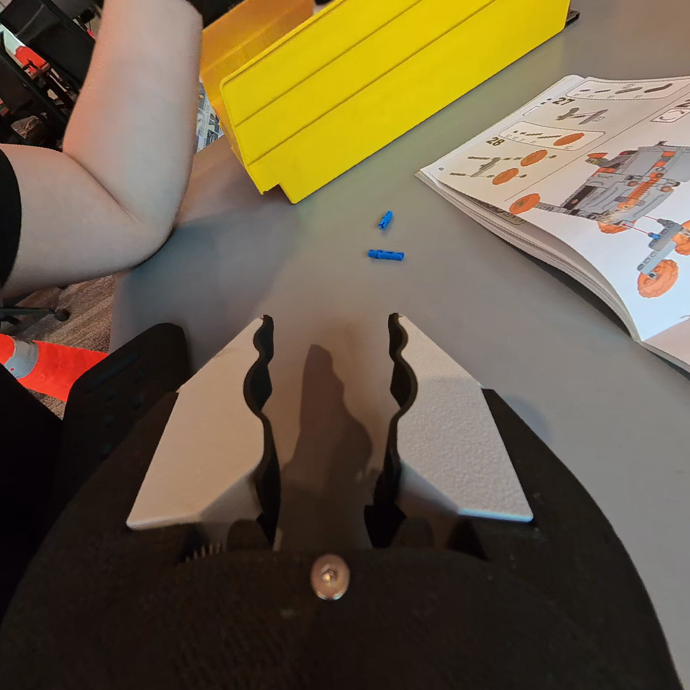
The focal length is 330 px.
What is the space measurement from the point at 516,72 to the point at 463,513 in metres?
0.351

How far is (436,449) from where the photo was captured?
7.5cm

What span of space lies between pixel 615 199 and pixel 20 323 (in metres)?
2.942

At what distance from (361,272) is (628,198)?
0.446 ft

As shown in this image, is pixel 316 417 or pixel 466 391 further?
pixel 316 417

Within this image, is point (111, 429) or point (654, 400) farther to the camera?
point (111, 429)

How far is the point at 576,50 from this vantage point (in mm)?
260

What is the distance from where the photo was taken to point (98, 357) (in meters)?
1.084

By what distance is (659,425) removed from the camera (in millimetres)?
124

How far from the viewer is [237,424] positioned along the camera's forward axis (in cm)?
8.1

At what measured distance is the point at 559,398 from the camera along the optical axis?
0.140 meters

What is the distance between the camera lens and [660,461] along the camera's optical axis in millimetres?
119

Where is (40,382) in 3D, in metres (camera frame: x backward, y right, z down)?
(-0.935, -0.881, 0.110)

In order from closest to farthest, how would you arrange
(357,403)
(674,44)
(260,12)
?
1. (357,403)
2. (674,44)
3. (260,12)

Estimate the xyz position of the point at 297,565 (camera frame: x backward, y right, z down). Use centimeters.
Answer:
(-5.1, -0.7, 3.4)

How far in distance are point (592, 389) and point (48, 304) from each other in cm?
282.5

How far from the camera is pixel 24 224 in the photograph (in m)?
0.240
